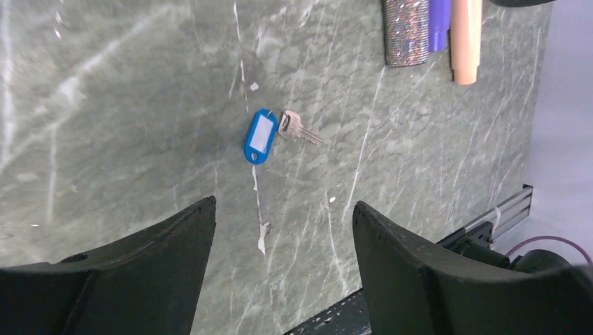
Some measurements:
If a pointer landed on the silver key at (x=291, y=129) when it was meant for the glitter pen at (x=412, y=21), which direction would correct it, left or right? right
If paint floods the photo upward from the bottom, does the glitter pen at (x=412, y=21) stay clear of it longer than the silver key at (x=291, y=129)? yes
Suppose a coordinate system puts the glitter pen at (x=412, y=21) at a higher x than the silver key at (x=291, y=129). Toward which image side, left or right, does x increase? right
